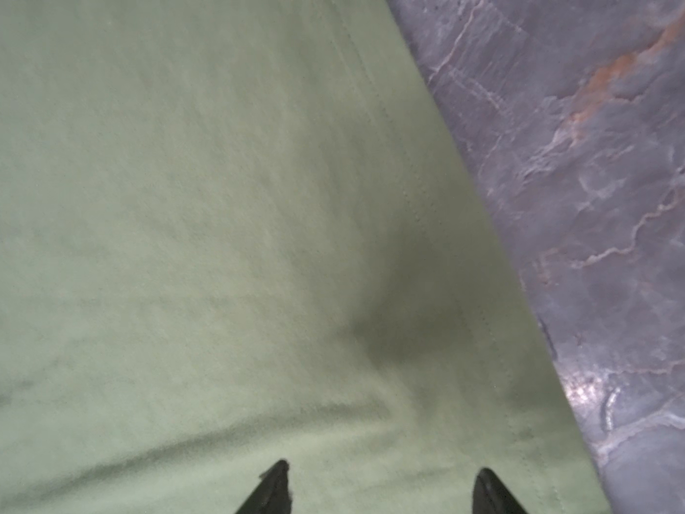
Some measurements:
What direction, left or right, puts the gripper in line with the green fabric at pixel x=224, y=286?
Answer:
Relative to the end effector, the green fabric at pixel x=224, y=286 falls on the left.
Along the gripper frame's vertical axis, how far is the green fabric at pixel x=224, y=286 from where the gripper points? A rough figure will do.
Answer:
From the hand camera's perspective, the green fabric at pixel x=224, y=286 is offset from the gripper centerline by 3 cm up.
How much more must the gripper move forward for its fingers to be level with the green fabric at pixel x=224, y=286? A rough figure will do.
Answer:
The gripper's remaining advance to be level with the green fabric at pixel x=224, y=286 is 6 cm.
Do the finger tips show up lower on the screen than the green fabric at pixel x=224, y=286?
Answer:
Yes.
